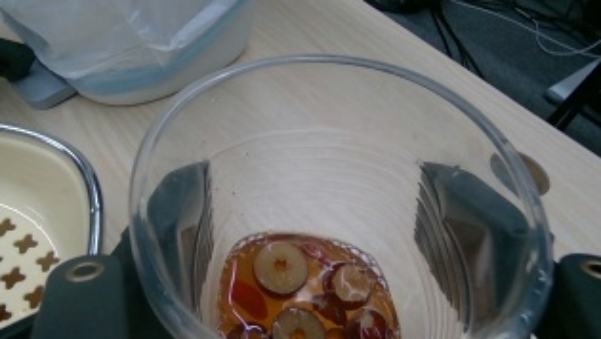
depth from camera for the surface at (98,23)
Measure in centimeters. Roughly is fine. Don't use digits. Twenty-four centimetres.
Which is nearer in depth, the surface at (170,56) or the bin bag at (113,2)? The bin bag at (113,2).
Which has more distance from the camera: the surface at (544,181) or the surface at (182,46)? The surface at (544,181).
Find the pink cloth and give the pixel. Pink cloth not found.
